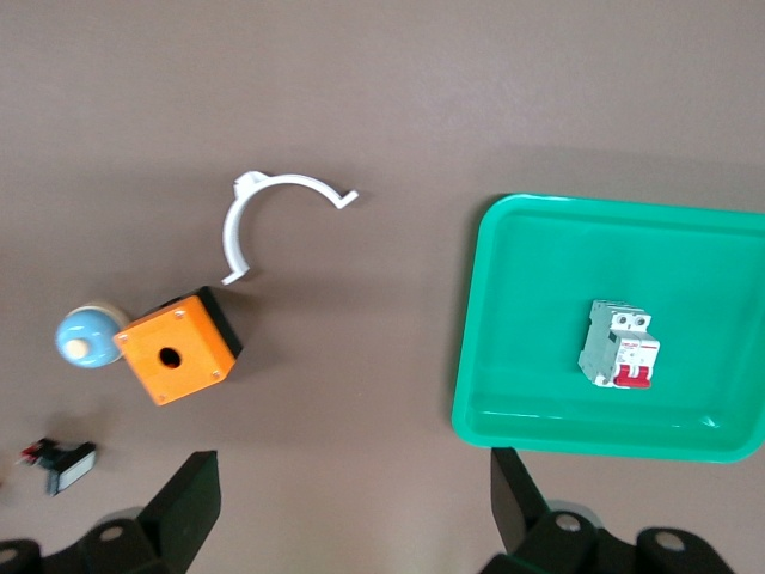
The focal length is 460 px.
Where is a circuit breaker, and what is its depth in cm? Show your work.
Location: (620, 344)
Edges: (611, 387), (629, 306)
Size in the image = sqrt((629 - 611)**2 + (387 - 306)**2) = 83 px
Real size ~ 7.6 cm
Distance from the camera = focal length * real size / size in the image = 460 * 7.6 / 83 = 42.1 cm
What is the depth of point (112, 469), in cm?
52.5
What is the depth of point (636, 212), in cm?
40.9
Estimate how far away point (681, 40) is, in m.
0.387
